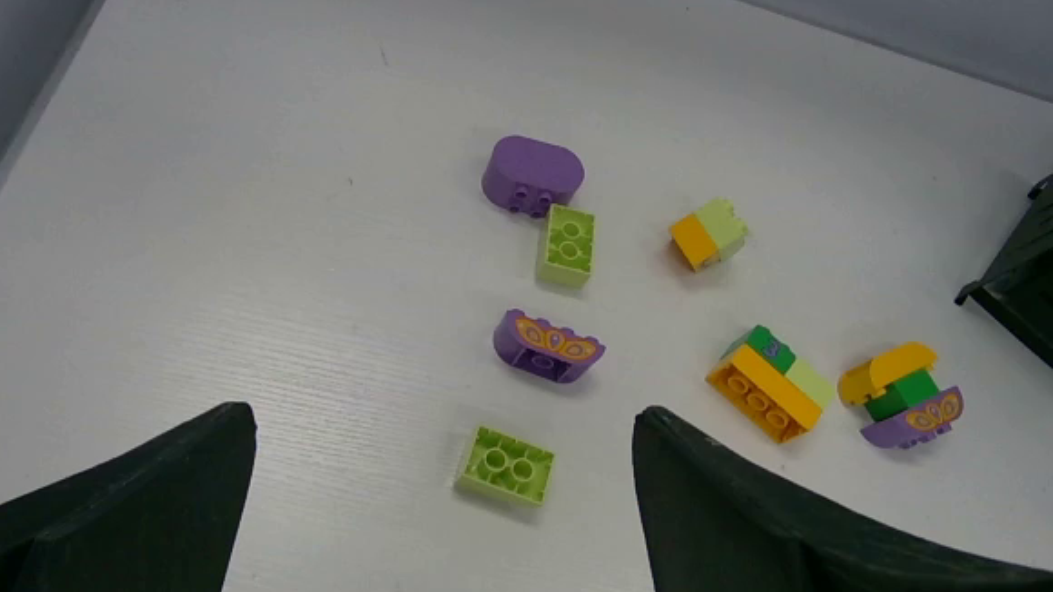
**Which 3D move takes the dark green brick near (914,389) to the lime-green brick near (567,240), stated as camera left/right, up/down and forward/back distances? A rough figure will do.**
23cm left / 10cm up / 0cm forward

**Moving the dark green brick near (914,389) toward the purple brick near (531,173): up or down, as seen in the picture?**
up

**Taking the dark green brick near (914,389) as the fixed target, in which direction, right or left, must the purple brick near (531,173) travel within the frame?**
right

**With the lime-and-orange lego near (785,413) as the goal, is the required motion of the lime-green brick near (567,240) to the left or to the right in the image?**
right

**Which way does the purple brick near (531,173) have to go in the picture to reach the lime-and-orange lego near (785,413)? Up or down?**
down

